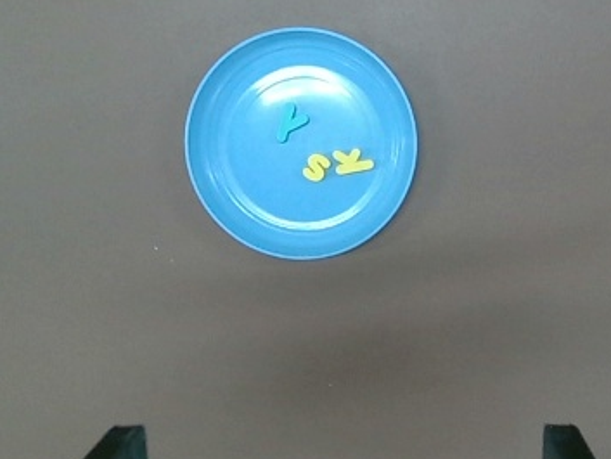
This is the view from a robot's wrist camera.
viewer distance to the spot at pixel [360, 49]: 21.8in
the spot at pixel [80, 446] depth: 26.3in
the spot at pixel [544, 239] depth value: 23.1in
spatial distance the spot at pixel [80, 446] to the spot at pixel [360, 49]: 17.7in
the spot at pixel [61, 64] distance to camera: 23.9in
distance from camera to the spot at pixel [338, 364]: 24.7in
